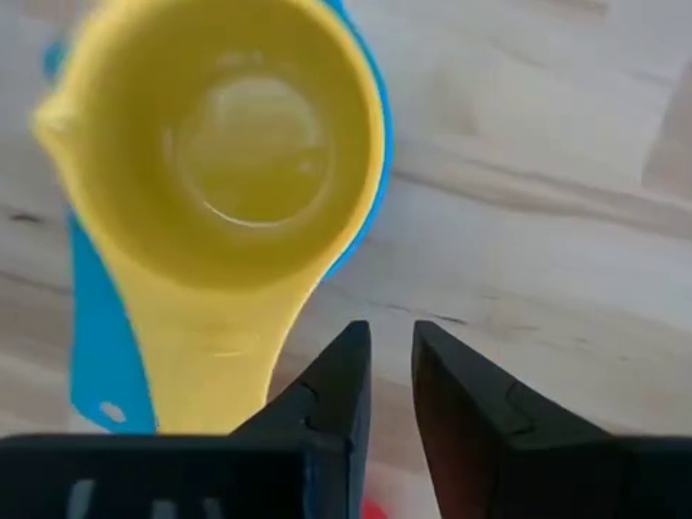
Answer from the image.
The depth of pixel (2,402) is 8 inches.
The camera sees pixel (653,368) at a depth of 7 inches.
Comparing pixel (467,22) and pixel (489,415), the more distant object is pixel (467,22).
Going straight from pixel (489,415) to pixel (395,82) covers 5 inches.
